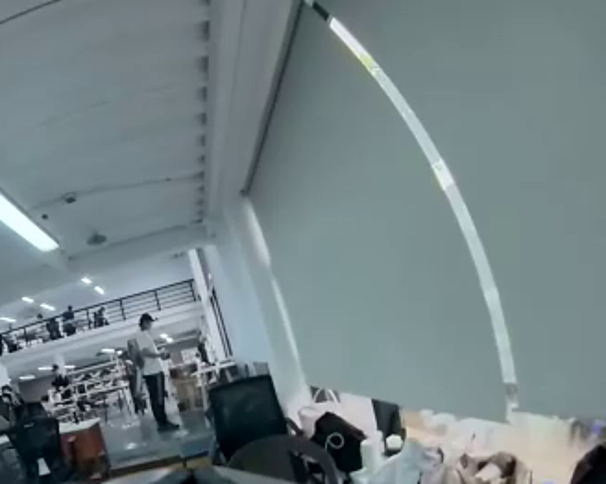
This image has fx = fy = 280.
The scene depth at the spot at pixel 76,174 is 174 centimetres.
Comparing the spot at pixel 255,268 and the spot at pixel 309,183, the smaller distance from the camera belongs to the spot at pixel 309,183.
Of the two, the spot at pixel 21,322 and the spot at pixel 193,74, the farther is the spot at pixel 21,322.
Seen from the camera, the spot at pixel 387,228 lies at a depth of 119 centimetres.
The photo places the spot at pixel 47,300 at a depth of 319 centimetres.
